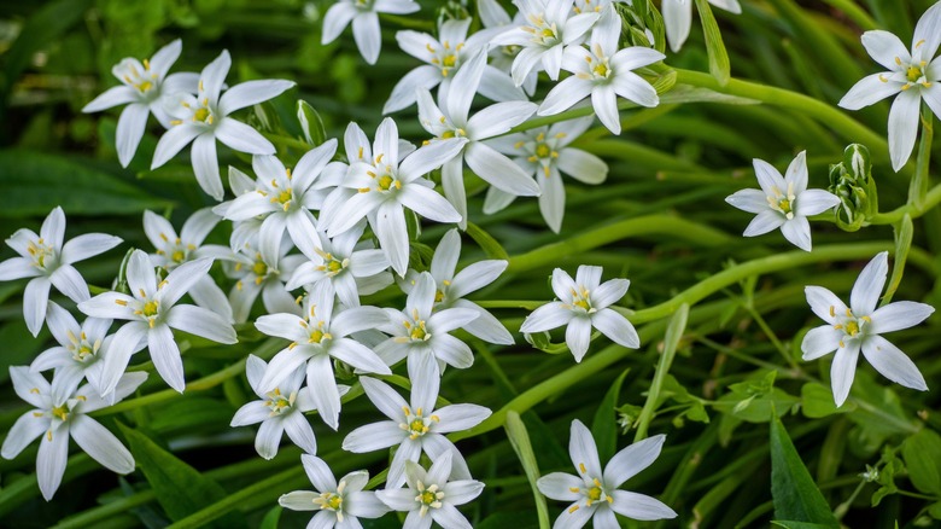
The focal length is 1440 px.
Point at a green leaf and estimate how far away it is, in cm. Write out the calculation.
Position in the image: (175, 480)
Opposite edges: (118, 424), (244, 525)
Apparent span = sqrt((244 - 118)**2 + (525 - 424)**2) = 161 px
Physical span ~ 5.1 cm
Depth = focal length * physical span / apparent span = 1440 * 5.1 / 161 = 45.6 cm
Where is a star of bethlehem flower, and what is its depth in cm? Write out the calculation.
Position in the image: (474, 137)
Opposite edges: (455, 75), (491, 185)
Apparent span = sqrt((491 - 455)**2 + (185 - 75)**2) = 116 px
Physical span ~ 3.4 cm
Depth = focal length * physical span / apparent span = 1440 * 3.4 / 116 = 42.2 cm
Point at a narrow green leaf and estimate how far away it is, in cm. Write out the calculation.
Position in the image: (608, 420)
Opposite edges: (601, 459), (624, 370)
Apparent span = sqrt((624 - 601)**2 + (459 - 370)**2) = 92 px
Physical span ~ 2.8 cm
Depth = focal length * physical span / apparent span = 1440 * 2.8 / 92 = 43.8 cm
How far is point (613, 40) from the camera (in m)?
0.413
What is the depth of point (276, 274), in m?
0.457
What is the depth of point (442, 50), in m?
0.465
